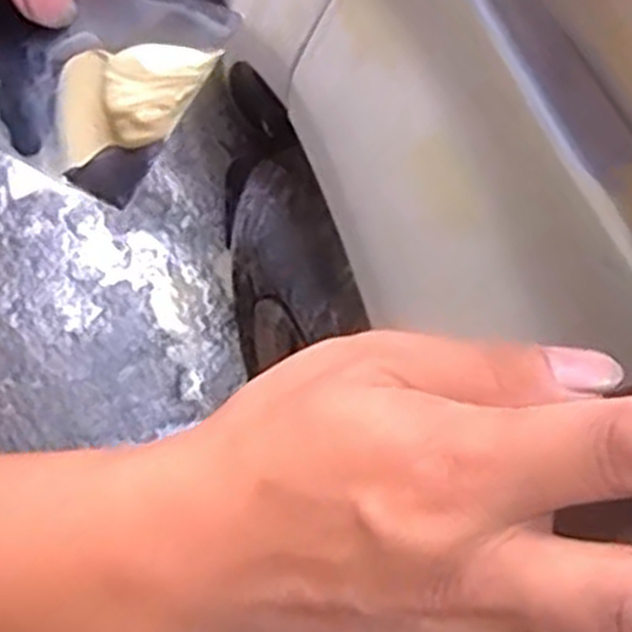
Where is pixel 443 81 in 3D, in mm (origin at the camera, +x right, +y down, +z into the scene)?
(52, -95, 374)

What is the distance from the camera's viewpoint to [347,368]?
225mm

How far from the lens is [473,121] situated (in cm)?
35.8

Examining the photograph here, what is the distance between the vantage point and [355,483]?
0.209 metres

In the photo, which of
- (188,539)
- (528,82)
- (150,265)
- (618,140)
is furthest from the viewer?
(150,265)

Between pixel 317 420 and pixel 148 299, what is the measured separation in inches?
43.64

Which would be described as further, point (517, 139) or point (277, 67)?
point (277, 67)

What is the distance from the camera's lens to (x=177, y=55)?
295 mm

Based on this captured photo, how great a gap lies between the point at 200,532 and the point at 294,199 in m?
0.465

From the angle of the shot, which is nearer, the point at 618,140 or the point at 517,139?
the point at 618,140

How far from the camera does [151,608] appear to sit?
22.6cm

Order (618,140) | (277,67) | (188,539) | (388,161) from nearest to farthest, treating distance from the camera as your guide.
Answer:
(188,539), (618,140), (388,161), (277,67)

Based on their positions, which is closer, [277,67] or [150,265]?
[277,67]

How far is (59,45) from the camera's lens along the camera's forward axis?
0.327 metres

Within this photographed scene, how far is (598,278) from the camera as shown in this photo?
0.306 metres

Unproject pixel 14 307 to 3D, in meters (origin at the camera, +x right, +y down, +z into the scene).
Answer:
(-0.403, -0.013, 1.275)

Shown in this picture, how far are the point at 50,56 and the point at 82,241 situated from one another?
3.400 feet

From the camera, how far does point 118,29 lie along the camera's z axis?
12.51 inches

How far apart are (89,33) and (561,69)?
16.0cm

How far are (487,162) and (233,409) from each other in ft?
0.557

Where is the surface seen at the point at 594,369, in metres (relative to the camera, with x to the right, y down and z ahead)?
(0.069, 0.013, 0.231)

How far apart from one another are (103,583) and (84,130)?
15.8 cm

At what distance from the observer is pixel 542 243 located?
0.328 m
